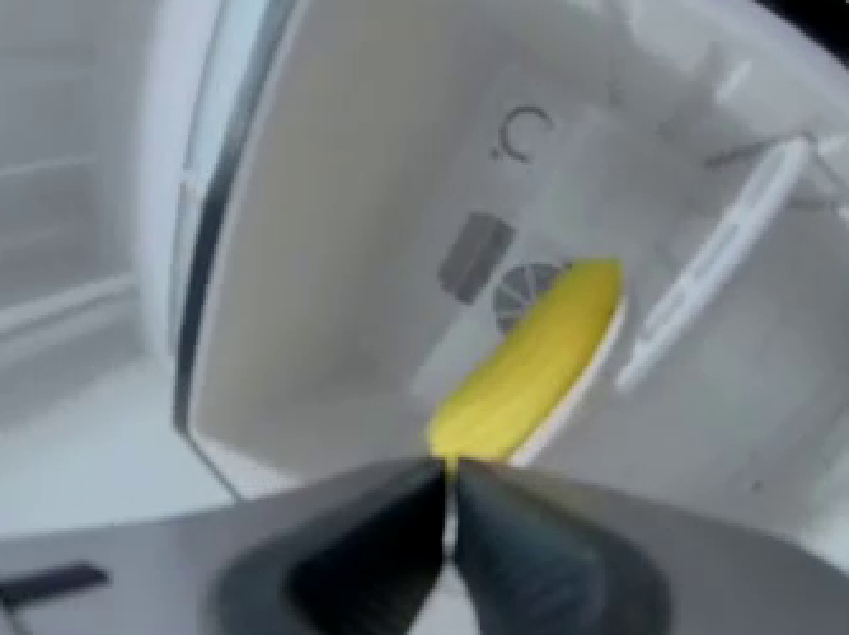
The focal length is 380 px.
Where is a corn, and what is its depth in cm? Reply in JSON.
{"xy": [527, 364], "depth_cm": 19.5}
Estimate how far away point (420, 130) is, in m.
0.256
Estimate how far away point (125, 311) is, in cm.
176.0
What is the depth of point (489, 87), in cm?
29.4
